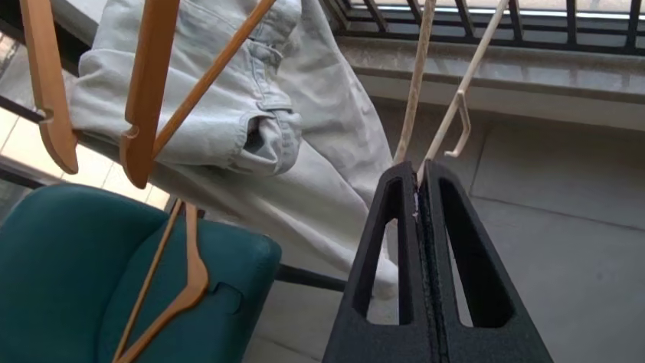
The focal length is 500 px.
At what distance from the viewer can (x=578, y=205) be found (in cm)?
127.9

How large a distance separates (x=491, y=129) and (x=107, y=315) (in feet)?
3.683

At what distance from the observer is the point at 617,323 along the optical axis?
3.767 feet

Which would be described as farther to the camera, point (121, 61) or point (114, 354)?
point (114, 354)

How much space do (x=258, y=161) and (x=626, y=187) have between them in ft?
3.631

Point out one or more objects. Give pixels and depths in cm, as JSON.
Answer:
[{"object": "green chair", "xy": [112, 299], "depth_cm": 117.4}]

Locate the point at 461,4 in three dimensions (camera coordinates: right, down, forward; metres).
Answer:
(0.327, -0.416, 1.154)

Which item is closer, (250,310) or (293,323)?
(250,310)

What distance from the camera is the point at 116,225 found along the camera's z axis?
3.770ft

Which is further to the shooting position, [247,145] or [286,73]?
[286,73]

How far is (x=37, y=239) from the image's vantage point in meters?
1.031

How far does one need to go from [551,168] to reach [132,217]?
3.554 ft

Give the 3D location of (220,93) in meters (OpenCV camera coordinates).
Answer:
(-0.104, -0.091, 0.534)

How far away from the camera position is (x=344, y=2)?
4.532ft

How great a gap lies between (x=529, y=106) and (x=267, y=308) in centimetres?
98.1

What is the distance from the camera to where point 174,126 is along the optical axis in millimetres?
385

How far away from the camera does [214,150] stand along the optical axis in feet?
1.656

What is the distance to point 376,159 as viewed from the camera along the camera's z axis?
3.287 ft
